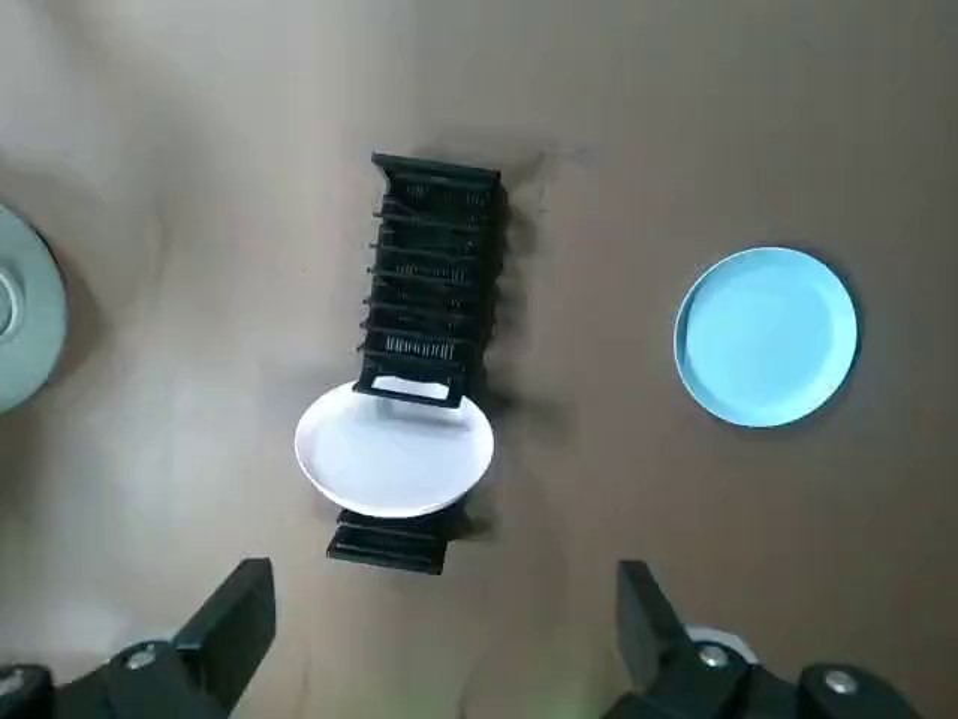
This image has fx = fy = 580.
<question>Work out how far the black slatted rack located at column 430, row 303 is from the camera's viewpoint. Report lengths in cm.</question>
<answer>58.2 cm.</answer>
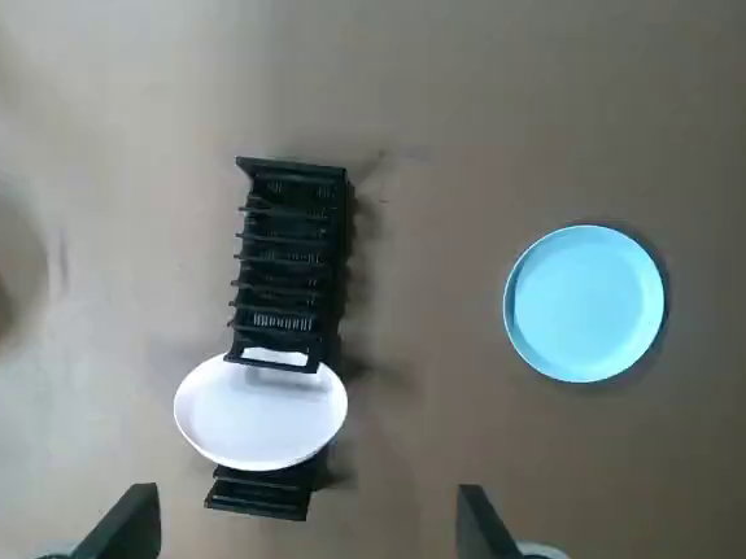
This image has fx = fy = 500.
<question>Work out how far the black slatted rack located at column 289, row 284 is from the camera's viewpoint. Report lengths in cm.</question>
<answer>58.2 cm.</answer>
